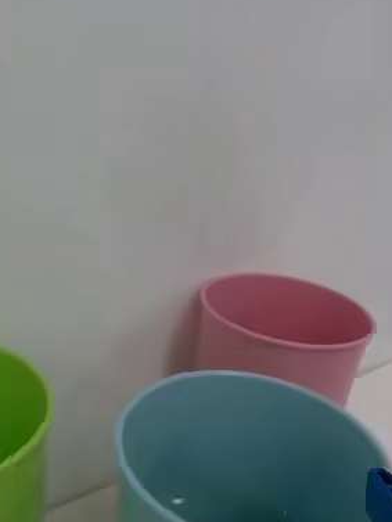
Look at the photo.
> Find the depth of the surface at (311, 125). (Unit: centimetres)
Roughly 56.8 cm.
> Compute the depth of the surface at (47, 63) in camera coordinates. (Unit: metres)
The depth is 0.380 m.
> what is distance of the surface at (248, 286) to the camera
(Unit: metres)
I'd estimate 0.579 m.
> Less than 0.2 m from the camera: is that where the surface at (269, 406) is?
no
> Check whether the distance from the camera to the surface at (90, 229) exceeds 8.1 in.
yes
